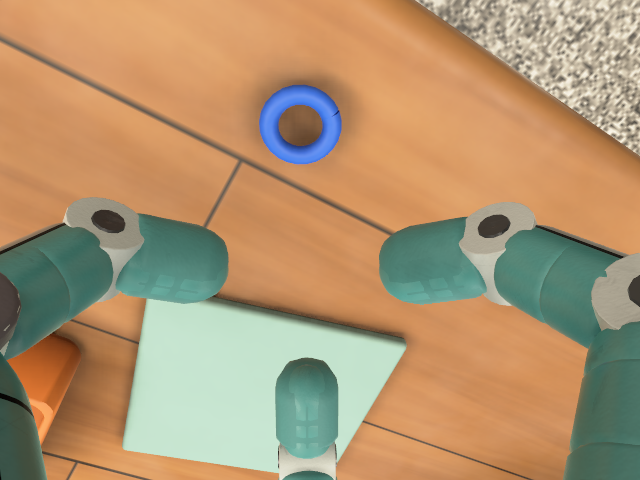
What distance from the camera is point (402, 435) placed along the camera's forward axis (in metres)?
0.305

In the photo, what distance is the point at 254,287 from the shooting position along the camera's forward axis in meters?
0.234

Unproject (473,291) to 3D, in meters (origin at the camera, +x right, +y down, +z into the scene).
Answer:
(0.028, 0.009, 0.090)

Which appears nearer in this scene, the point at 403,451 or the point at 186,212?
the point at 186,212

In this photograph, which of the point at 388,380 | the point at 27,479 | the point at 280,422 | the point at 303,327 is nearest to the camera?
the point at 27,479

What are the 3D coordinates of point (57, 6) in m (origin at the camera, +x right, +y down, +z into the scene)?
(-0.087, -0.077, 0.163)

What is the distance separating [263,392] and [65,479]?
16.5cm

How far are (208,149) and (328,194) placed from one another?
0.052 metres

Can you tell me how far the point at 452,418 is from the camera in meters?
0.296

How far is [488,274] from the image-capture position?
86 mm

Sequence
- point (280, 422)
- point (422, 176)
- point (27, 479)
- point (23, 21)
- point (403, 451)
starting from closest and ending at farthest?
1. point (27, 479)
2. point (280, 422)
3. point (23, 21)
4. point (422, 176)
5. point (403, 451)

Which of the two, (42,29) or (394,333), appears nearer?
(42,29)

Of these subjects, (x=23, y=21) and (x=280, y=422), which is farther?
(x=23, y=21)

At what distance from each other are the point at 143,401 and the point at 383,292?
0.471ft

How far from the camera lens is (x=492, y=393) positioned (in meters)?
0.284

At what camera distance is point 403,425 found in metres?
0.299

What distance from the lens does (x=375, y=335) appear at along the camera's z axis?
248mm

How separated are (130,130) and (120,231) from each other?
0.383 feet

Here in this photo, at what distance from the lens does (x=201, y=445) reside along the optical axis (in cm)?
29.1

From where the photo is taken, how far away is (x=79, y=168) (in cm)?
19.6

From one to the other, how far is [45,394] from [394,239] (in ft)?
0.645

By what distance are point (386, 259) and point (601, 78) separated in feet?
3.527

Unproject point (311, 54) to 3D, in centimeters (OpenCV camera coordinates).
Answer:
(-0.3, -6.5, 17.4)
